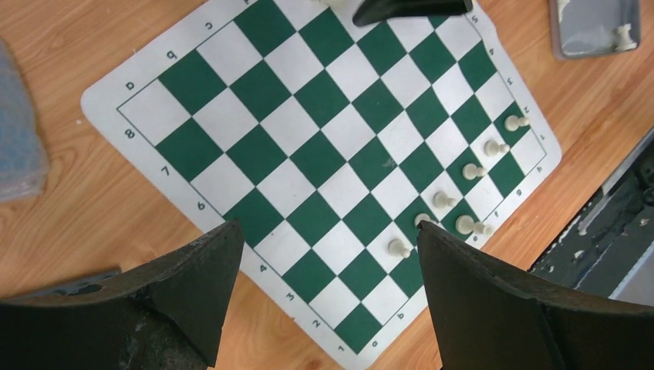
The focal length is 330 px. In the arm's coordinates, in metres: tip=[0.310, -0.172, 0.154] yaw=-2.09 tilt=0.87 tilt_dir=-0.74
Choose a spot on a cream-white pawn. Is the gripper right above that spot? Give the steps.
Cream-white pawn: at (398, 250)
Where the gripper would land: (287, 200)
Gap right in the picture ≈ 0.105 m
Gap up in the picture ≈ -0.048 m
Picture right, in the arm's axes = (cos(yaw), sin(yaw)) = (cos(-2.09), sin(-2.09)) = (-0.496, -0.868)
Picture up, in the arm's axes = (-sin(yaw), cos(yaw)) = (0.868, -0.496)
Move = gap right · picture right + gap up · picture up = 0.105 · (-0.496, -0.868) + (-0.048) · (0.868, -0.496) = (-0.094, -0.067) m
New position = tip + move = (0.310, -0.172) + (-0.094, -0.067) = (0.216, -0.239) m
Length of the move = √((-0.094)² + (-0.067)²) = 0.115 m
Lined up (within 0.02 m)? 0.115 ≥ 0.02, so no
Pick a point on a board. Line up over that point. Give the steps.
Board: at (298, 121)
Where the gripper would land: (287, 200)
Gap right in the picture ≈ 0.008 m
Gap up in the picture ≈ 0.068 m
Picture right, in the arm's axes = (cos(yaw), sin(yaw)) = (cos(-2.09), sin(-2.09)) = (-0.496, -0.868)
Picture up, in the arm's axes = (-sin(yaw), cos(yaw)) = (0.868, -0.496)
Move = gap right · picture right + gap up · picture up = 0.008 · (-0.496, -0.868) + 0.068 · (0.868, -0.496) = (0.055, -0.041) m
New position = tip + move = (0.310, -0.172) + (0.055, -0.041) = (0.365, -0.213) m
Length of the move = √(0.055² + (-0.041)²) = 0.069 m
Lined up before the move (within 0.02 m)? 0.069 ≥ 0.02, so no
